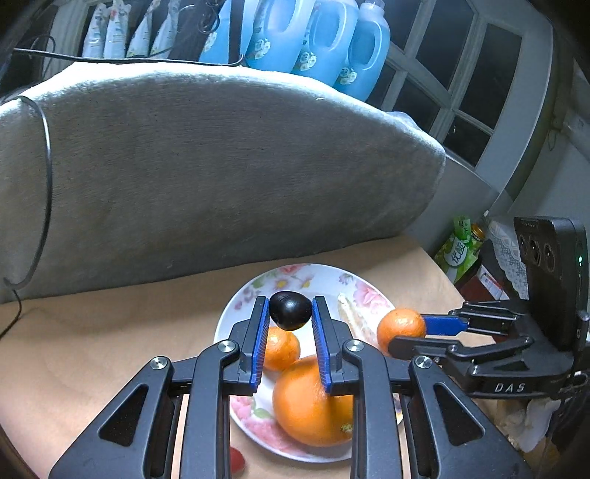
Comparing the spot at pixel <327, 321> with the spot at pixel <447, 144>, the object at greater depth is the spot at pixel <447, 144>.
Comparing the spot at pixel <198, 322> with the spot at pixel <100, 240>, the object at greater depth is the spot at pixel <198, 322>.
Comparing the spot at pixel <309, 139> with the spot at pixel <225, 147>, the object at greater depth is the spot at pixel <309, 139>.
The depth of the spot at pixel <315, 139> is 6.5 inches.
